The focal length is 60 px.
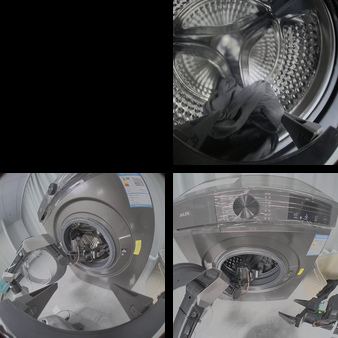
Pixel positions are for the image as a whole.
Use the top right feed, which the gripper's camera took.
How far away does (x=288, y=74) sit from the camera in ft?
0.795

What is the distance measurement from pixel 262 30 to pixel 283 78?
8.28 inches

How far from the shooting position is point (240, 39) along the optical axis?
16.3 centimetres

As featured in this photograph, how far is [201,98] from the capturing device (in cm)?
18.9

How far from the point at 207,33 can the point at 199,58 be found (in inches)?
3.32

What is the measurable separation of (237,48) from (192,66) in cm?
17.3

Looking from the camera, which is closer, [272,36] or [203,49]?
[203,49]

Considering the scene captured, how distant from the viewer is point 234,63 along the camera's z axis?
0.620ft

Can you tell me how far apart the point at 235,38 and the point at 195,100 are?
27.7 cm

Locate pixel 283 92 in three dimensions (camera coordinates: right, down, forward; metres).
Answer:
(0.118, 0.045, 0.248)

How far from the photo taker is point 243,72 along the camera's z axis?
0.678ft

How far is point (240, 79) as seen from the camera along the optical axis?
0.208 m

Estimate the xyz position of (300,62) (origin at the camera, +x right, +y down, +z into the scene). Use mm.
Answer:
(173, -74, 198)

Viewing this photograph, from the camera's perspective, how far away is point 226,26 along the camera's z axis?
12.0cm

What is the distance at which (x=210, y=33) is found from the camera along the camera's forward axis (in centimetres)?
11.5

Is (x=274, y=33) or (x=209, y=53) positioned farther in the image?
(x=274, y=33)

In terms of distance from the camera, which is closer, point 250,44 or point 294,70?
point 250,44
